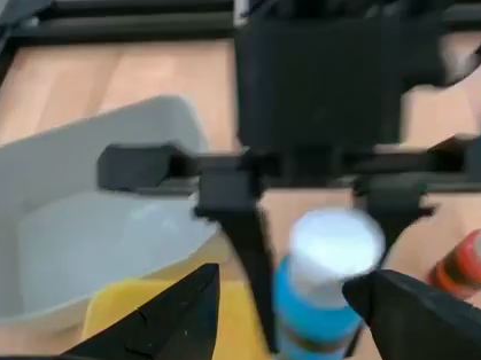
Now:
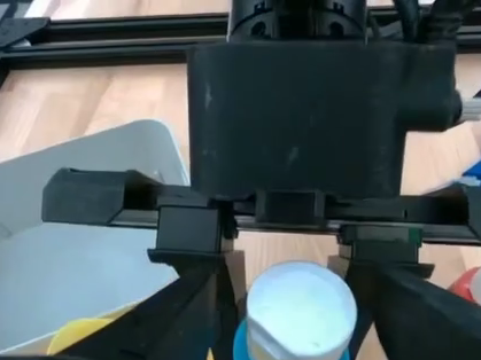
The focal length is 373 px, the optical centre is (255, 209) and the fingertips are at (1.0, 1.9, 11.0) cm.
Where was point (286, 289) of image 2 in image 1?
[323, 226]
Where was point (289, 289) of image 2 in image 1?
[326, 226]
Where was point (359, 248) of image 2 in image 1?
[373, 196]
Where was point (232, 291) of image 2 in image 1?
[262, 243]
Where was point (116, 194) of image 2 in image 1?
[162, 161]
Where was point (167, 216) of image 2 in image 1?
[207, 178]
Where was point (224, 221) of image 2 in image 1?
[254, 182]
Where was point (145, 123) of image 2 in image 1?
[167, 98]
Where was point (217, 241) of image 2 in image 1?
[249, 198]
